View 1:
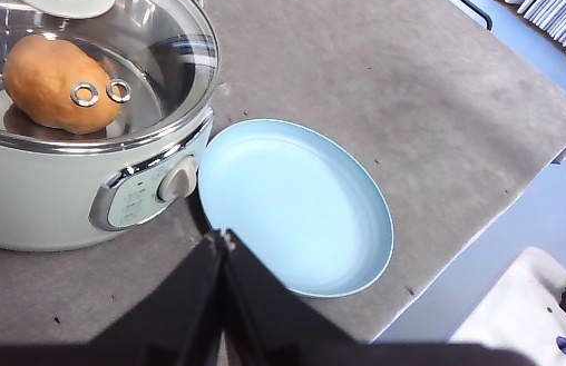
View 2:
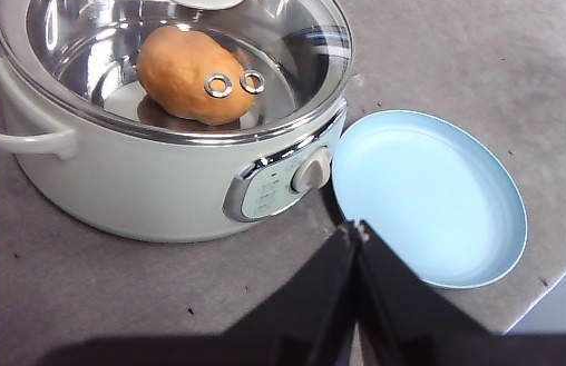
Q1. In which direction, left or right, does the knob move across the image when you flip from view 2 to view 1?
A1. Left.

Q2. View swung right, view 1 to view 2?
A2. No.

